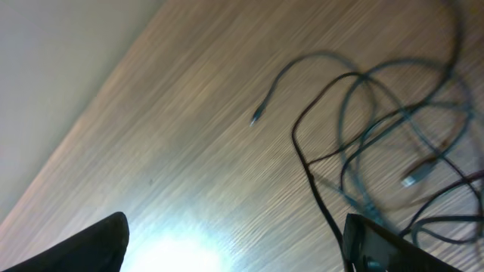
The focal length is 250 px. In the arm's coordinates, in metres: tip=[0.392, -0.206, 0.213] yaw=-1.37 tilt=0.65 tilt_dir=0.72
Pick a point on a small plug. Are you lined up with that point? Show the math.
Small plug: pixel (422, 169)
Spot straight below the gripper: (303, 185)
Offset right in the image: about 0.123 m
Offset up in the image: about 0.020 m
Image right, in the arm's axes = (cos(yaw), sin(yaw)) = (cos(-1.37), sin(-1.37)) = (0.199, -0.980)
Image up, in the arm's axes = (-sin(yaw), cos(yaw)) = (0.980, 0.199)
Move = offset right * image right + offset up * image up = 0.123 * (0.199, -0.980) + 0.020 * (0.980, 0.199) = (0.044, -0.117) m
Target = tip + move = (0.392, -0.206) + (0.044, -0.117) = (0.436, -0.323) m
Distance to move = sqrt(0.044^2 + (-0.117)^2) = 0.125 m
Lined up (within 0.02 m)? 0.125 >= 0.02, so no
